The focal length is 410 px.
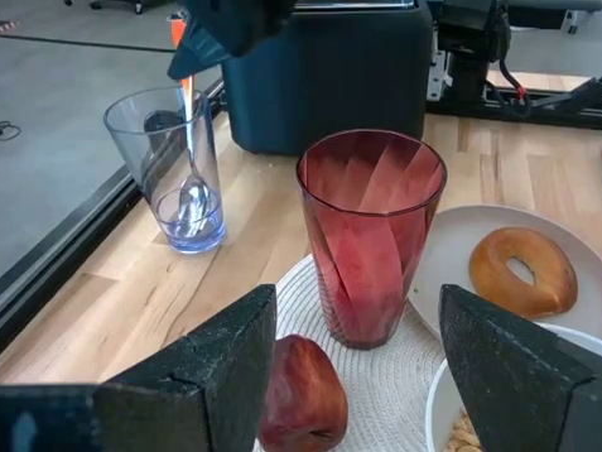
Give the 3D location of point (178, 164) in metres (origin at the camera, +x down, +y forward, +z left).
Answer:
(-0.053, 0.357, 0.105)

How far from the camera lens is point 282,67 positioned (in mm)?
449

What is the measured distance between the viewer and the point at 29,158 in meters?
2.237

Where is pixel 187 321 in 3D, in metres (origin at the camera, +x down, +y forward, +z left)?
(0.084, 0.363, 0.099)

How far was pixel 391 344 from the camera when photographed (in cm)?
33.1

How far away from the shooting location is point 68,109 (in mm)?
2632

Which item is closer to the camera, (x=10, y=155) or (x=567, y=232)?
(x=567, y=232)

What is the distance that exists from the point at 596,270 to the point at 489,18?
32.7cm

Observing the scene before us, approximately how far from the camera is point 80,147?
229.3cm

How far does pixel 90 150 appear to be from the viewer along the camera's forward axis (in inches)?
88.73

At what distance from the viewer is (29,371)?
1.109ft

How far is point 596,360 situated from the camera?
63 millimetres

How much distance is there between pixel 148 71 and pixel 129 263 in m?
2.963

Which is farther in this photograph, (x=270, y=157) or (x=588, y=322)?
(x=270, y=157)

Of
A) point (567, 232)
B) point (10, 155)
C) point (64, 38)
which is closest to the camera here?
point (567, 232)

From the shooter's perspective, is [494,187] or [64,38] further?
[64,38]

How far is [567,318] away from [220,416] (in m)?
0.360

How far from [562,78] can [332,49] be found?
45.7 cm

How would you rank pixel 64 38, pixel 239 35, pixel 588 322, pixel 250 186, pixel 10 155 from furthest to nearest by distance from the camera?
pixel 64 38, pixel 10 155, pixel 250 186, pixel 588 322, pixel 239 35

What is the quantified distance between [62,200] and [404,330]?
2018 millimetres

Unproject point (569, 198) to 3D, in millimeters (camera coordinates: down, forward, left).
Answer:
(-31, 449, -307)

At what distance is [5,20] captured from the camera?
3943 mm

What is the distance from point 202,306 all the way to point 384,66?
309 mm
